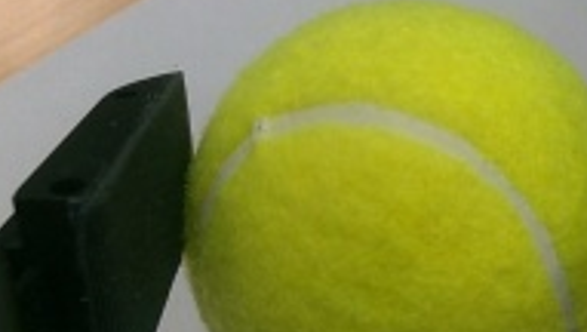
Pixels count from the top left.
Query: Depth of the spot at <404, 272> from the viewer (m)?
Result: 0.070 metres.
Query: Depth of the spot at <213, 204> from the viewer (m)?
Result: 0.081 metres.
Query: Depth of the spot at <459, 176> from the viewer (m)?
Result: 0.070 metres.
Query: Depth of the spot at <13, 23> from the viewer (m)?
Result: 0.367 metres.
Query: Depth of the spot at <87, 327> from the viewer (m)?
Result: 0.078 metres.
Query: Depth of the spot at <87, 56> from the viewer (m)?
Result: 0.323 metres.
